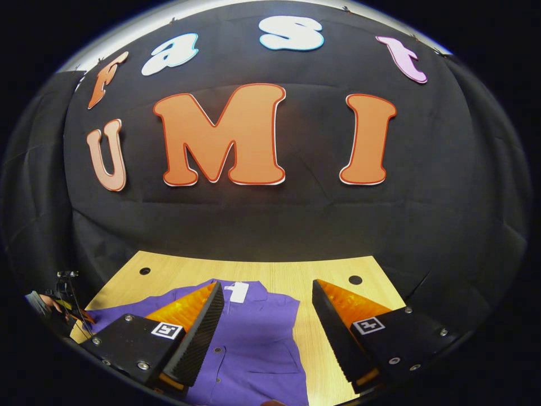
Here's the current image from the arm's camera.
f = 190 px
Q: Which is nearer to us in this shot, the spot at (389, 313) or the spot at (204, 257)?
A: The spot at (389, 313)
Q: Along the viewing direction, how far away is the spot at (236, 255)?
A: 0.66 meters
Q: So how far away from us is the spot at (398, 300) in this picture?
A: 0.42 meters
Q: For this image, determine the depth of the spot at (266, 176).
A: 0.47 meters
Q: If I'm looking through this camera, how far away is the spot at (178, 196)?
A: 0.51 meters
